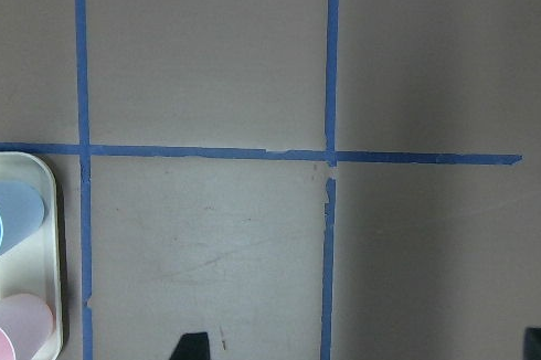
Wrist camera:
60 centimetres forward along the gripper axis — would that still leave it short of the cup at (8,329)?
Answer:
Nope
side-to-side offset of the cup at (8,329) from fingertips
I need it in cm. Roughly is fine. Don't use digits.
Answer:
Twenty-eight centimetres left
